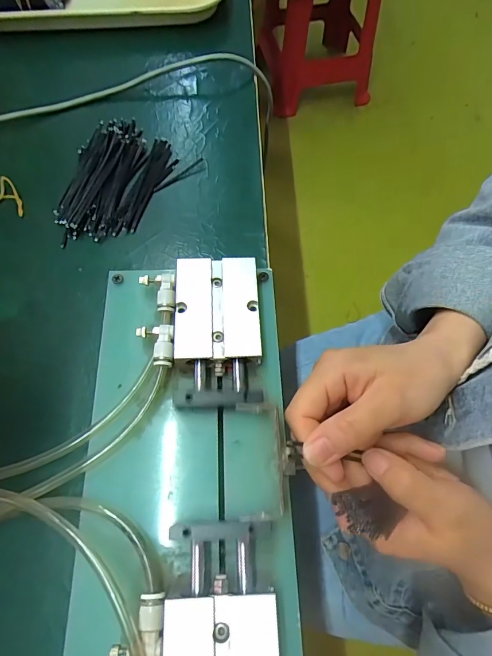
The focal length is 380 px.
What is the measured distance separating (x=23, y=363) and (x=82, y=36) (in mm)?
354

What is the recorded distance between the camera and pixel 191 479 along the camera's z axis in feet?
0.736

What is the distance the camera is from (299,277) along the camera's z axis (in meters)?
1.121

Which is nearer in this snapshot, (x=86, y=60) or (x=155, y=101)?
(x=155, y=101)

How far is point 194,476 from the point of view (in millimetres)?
225

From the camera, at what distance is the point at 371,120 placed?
1.498 meters

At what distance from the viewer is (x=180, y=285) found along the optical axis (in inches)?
9.94

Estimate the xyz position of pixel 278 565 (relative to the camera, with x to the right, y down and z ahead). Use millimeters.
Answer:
(18, 130, 209)

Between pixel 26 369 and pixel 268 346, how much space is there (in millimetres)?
174

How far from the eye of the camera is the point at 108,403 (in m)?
0.241

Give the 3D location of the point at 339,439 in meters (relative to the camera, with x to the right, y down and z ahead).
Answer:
(0.050, 0.060, 0.205)

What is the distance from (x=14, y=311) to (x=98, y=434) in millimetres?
128

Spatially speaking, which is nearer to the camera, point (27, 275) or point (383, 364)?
point (383, 364)

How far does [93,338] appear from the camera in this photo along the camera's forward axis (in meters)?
0.276

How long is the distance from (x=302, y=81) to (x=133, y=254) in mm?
1348

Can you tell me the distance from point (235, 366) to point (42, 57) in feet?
1.338

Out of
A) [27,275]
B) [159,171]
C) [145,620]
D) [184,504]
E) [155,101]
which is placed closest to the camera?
[145,620]

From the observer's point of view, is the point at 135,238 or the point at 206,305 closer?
the point at 206,305

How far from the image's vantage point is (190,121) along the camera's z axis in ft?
1.175

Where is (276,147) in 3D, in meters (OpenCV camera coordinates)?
(0.106, -0.633, 1.333)

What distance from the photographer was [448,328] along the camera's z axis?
258 millimetres

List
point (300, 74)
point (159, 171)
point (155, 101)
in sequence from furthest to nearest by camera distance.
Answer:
point (300, 74), point (155, 101), point (159, 171)

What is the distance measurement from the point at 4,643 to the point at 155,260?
253mm
